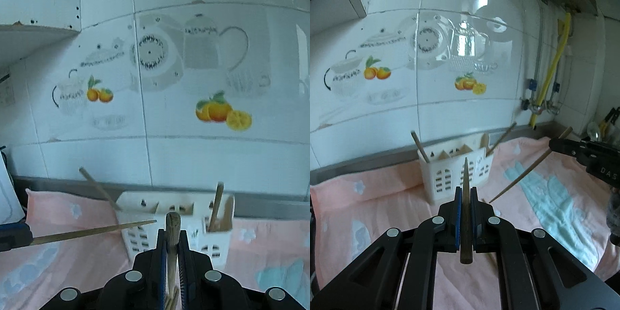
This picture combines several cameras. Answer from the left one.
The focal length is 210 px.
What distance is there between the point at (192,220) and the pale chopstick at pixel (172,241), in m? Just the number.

0.197

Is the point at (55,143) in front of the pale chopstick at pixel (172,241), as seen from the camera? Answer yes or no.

No.

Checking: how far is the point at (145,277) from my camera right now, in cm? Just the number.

7.3

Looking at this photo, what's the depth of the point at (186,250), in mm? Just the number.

93

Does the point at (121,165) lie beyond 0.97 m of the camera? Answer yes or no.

No.

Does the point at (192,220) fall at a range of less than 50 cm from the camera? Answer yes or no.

Yes.

